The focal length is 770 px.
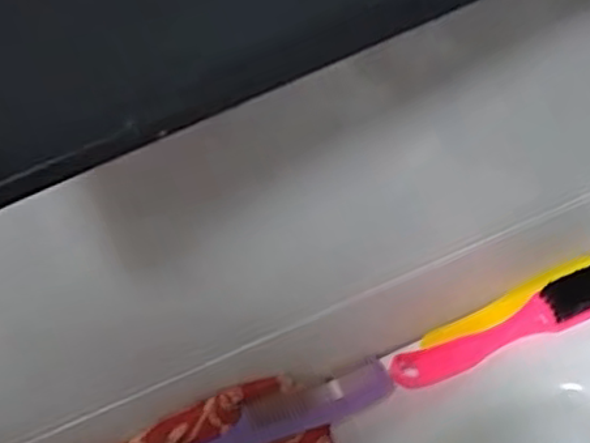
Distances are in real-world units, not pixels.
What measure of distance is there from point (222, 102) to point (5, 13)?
8.2cm

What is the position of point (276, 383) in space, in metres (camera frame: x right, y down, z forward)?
(-0.013, 0.121, 0.573)

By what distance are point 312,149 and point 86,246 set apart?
0.135m

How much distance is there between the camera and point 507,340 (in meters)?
0.593

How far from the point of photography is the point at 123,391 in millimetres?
532

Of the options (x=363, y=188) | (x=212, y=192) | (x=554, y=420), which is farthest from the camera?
(x=554, y=420)

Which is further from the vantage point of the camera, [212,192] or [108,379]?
[108,379]

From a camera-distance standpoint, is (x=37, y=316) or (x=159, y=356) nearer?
(x=37, y=316)

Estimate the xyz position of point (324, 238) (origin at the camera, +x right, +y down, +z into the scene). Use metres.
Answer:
(0.021, 0.012, 0.513)

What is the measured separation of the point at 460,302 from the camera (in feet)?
1.973

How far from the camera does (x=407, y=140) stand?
0.484 m

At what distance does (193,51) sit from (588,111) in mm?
306

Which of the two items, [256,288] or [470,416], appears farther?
[470,416]

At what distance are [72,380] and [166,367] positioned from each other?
5.8 centimetres

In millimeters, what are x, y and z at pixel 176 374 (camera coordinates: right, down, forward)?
(-79, 105, 537)

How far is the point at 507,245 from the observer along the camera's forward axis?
0.586 metres

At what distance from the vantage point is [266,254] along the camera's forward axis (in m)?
0.499

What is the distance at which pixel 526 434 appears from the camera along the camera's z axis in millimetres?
564

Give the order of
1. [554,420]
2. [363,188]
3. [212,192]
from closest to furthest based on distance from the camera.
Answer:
1. [212,192]
2. [363,188]
3. [554,420]

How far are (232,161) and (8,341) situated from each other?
0.583ft

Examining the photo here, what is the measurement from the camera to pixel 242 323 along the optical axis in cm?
53.1

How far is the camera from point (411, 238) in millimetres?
547

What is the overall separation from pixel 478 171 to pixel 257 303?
0.586 ft
